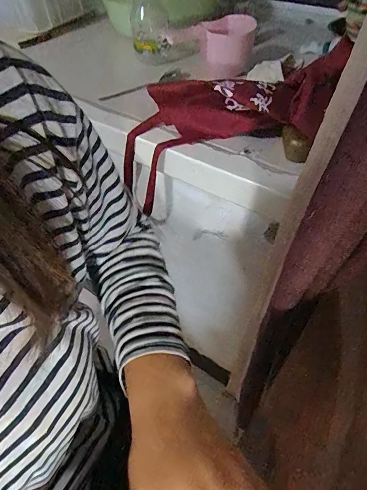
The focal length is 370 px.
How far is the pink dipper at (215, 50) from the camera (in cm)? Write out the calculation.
Edges: (167, 42), (255, 20)
Actual span ≈ 18.8 cm
Span in pixels = √((255 - 167)² + (42 - 20)²) = 91 px
Depth = focal length · actual span / span in pixels = 370 · 18.8 / 91 = 76.4 cm
